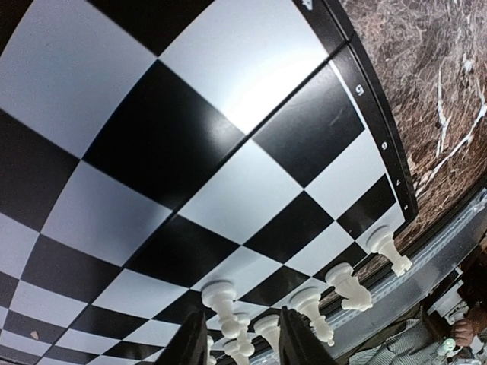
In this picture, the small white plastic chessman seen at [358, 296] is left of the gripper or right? right
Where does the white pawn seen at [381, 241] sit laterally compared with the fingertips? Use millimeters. right: 80
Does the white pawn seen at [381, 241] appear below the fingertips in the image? no
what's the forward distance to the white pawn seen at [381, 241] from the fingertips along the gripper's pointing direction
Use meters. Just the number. 0.045
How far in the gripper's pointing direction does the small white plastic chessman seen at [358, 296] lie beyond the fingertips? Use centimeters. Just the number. 2.6
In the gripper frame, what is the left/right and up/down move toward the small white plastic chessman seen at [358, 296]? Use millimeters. right: 64, down: 20
